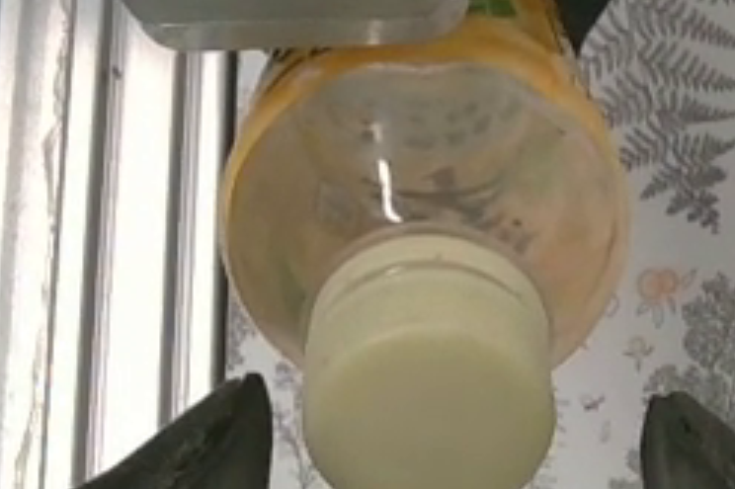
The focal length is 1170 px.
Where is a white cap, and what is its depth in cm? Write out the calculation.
Location: (425, 336)
Edge pixels: (303, 377), (549, 377)
Size in the image = 549 - 303 = 246 px
Real size: about 2.9 cm
Distance from the camera = focal length * real size / size in the image = 1170 * 2.9 / 246 = 13.8 cm
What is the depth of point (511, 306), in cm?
14.0
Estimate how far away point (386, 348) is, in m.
0.13
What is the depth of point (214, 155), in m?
0.45
